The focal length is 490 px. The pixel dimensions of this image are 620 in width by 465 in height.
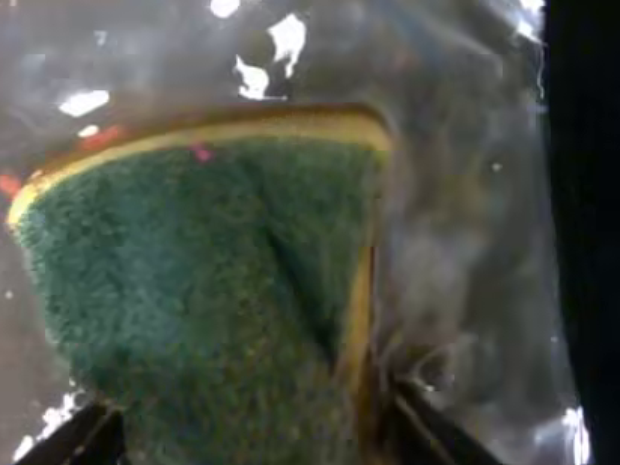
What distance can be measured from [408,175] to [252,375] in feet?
0.139

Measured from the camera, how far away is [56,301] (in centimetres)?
8.0

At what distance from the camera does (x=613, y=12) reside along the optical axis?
0.286ft

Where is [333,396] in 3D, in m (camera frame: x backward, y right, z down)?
(-0.082, 0.004, 0.027)

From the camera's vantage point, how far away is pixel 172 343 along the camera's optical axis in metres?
0.078

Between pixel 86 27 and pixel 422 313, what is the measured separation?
7.5cm

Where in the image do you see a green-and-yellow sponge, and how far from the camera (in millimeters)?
(215, 289), 77 millimeters

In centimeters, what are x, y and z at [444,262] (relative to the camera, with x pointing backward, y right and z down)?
(-8.9, 2.3, 0.5)

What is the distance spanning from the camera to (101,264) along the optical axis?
0.253 ft

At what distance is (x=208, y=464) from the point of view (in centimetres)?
8.1

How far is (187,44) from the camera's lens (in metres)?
0.078

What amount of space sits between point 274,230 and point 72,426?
4.3 centimetres

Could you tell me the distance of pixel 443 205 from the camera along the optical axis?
87mm

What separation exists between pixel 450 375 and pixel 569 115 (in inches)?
2.00

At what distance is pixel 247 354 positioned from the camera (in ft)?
0.258
